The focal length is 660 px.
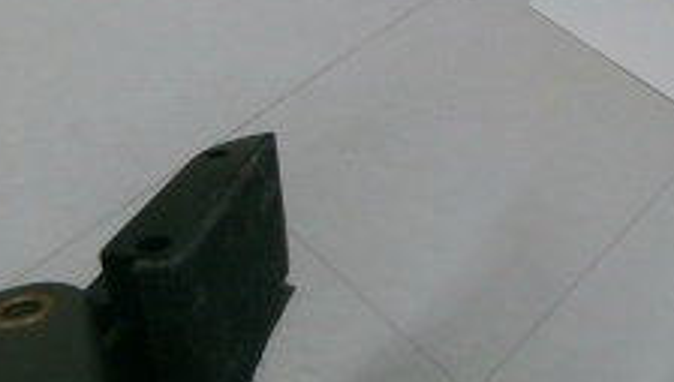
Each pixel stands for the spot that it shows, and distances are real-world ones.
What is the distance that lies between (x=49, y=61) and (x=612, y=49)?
0.160m

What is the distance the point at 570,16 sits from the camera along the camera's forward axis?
0.643 ft

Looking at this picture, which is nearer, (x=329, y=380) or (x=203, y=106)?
(x=329, y=380)

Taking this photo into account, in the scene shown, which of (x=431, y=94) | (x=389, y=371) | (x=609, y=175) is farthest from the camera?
(x=431, y=94)

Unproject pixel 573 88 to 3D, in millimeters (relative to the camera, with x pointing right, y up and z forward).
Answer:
(67, 29, 180)

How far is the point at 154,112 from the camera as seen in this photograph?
7.30 inches

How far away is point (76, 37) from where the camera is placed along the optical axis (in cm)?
20.4

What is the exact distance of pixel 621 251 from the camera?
0.491ft

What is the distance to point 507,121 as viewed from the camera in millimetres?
175

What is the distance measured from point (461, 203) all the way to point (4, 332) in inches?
4.35

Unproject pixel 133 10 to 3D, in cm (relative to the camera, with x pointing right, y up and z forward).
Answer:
(-5.8, 5.3, 20.9)

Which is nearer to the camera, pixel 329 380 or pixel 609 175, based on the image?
pixel 329 380

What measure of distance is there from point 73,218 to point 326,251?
0.061m

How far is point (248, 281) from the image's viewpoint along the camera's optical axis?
0.095m

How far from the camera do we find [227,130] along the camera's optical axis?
0.180 metres

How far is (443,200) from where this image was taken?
16.2 centimetres

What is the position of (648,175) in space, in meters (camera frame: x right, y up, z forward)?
(0.081, 0.004, 0.161)

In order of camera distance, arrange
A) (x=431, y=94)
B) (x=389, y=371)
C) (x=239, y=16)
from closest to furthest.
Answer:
(x=389, y=371), (x=431, y=94), (x=239, y=16)

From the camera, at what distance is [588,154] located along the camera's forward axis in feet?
0.547

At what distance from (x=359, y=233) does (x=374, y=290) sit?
0.052ft

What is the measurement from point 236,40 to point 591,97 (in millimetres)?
103

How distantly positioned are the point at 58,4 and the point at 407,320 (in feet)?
0.472

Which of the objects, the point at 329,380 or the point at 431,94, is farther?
the point at 431,94
